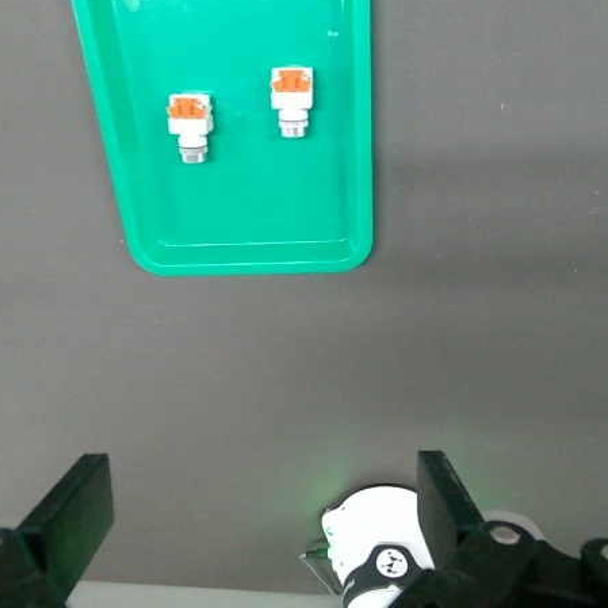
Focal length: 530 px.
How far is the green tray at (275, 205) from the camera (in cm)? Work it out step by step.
Real span: about 26.2 cm
Edge pixels: (99, 116), (370, 113)
Apparent span = sqrt((370 - 99)^2 + (116 - 113)^2) = 271 px
Depth = focal length * real span / apparent span = 530 * 26.2 / 271 = 51.2 cm
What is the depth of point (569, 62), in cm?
47.4
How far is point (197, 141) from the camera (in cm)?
51.2
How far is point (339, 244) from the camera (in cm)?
57.0
